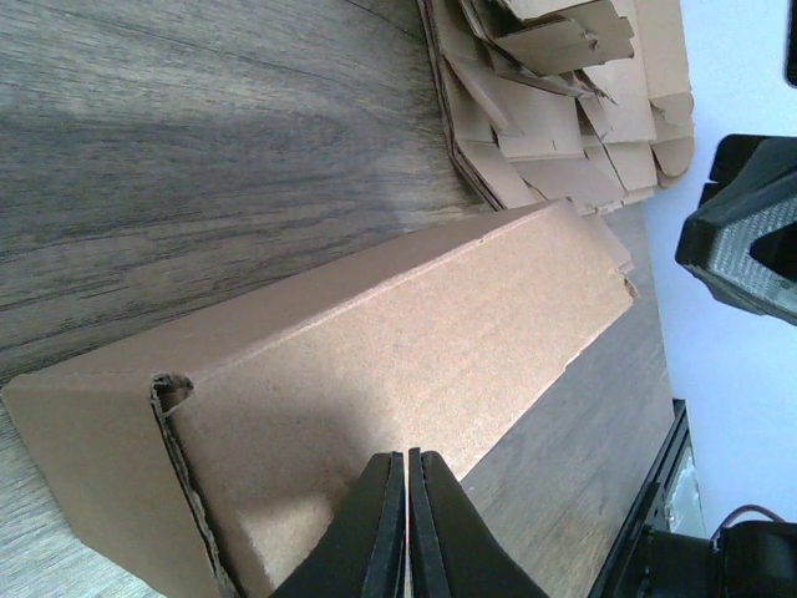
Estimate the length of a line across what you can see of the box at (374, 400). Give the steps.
Real span ≈ 19.8 cm
Opposite edges: (65, 514), (626, 309)
Span in pixels = √((626 − 65)² + (514 − 309)²) = 597 px
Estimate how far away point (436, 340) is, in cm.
11.8
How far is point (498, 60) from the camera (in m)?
0.326
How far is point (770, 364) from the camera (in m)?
0.659
